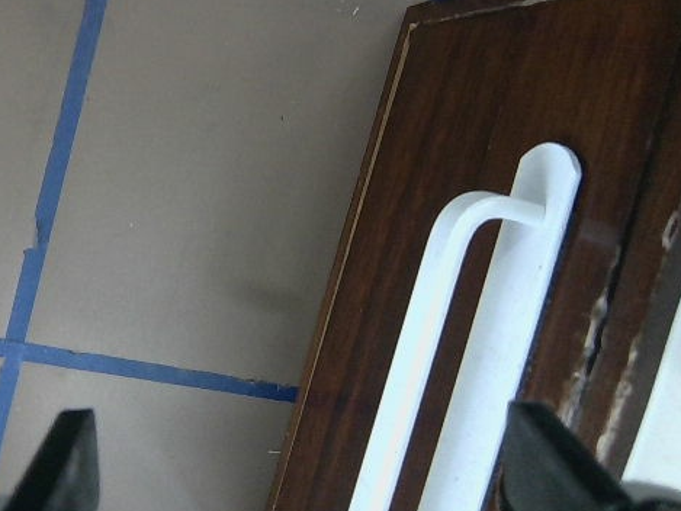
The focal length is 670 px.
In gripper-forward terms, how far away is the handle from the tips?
Around 6.0cm
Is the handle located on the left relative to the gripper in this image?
No
